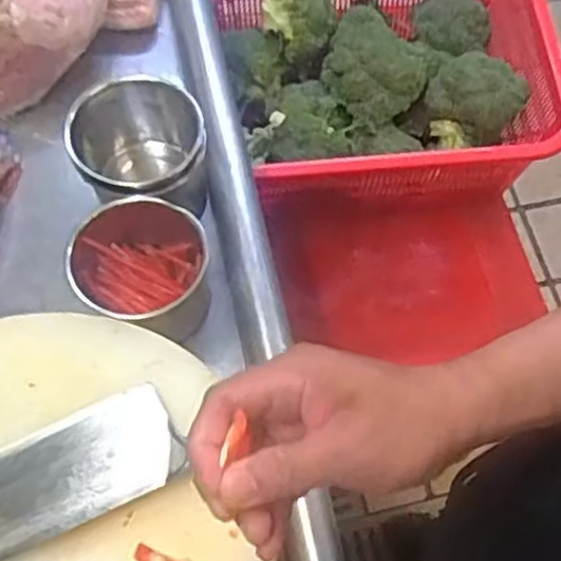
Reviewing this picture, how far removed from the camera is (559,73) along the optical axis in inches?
34.54

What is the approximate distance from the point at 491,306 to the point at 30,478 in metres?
0.632

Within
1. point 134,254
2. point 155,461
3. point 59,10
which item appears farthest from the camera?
point 59,10

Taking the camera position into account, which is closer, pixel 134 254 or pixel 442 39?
pixel 134 254

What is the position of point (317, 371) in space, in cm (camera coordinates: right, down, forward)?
(1.8, 4.4, 35.4)

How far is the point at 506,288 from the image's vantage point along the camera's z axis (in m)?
0.979

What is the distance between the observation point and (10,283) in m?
0.735

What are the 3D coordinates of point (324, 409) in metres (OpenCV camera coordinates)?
(0.021, 0.062, 0.348)

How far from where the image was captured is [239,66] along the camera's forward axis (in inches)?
40.93

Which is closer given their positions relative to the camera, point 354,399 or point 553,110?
point 354,399

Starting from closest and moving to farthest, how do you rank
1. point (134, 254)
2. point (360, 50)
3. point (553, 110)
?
point (134, 254) < point (553, 110) < point (360, 50)

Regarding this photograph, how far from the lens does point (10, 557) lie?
54.3 centimetres

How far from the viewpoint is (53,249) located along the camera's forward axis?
2.402 ft

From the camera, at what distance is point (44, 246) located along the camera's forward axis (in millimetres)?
739

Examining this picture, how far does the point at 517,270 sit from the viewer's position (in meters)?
0.986

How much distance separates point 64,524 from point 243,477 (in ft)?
0.874

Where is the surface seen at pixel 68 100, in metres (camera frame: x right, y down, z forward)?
(-0.236, -0.198, 0.886)

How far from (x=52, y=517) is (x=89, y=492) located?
0.102ft

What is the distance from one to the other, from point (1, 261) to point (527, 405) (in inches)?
22.24

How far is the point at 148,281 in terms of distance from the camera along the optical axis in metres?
0.693

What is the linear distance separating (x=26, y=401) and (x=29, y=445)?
3.9 cm

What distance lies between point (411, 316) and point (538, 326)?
0.597m

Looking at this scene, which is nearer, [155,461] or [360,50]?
[155,461]
